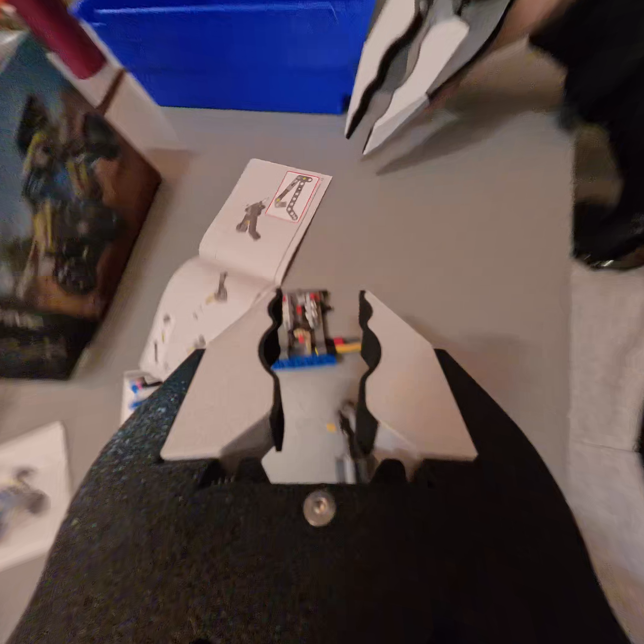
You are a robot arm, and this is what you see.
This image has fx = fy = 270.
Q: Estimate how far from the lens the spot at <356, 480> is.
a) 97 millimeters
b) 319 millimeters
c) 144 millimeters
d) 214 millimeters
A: d
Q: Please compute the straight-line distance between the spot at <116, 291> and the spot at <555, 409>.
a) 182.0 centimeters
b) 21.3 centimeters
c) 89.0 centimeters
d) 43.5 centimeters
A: d
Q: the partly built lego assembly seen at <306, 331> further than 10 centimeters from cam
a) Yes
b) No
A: a
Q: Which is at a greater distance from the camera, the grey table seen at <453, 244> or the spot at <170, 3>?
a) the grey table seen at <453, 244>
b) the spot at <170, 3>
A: b
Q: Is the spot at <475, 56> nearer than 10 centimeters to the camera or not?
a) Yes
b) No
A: b
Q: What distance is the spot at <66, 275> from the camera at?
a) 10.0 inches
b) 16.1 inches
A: a
